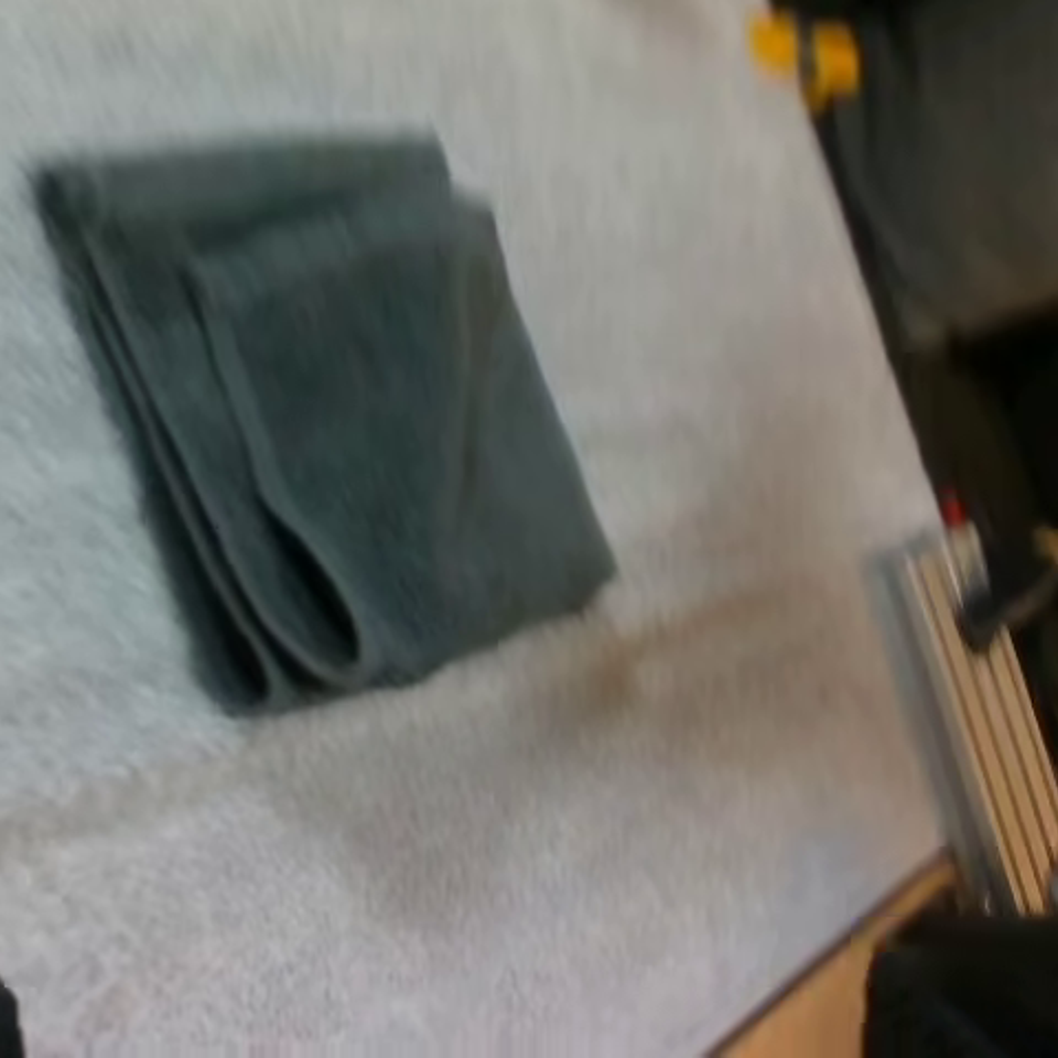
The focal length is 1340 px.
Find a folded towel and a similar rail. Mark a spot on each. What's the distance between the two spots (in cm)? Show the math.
Folded towel: at (338, 441), depth ≈ 33.8 cm
Similar rail: at (975, 706), depth ≈ 52.8 cm
Gap across the image ≈ 25.7 cm
Depth gap = 52.8 − 33.8 = 19.0 cm
Total distance = √(gap across the image² + depth gap²) = √(25.7² + 19.0²) = 32.0 cm
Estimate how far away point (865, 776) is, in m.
0.49
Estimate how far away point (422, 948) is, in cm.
32.7
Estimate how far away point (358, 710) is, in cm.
32.8
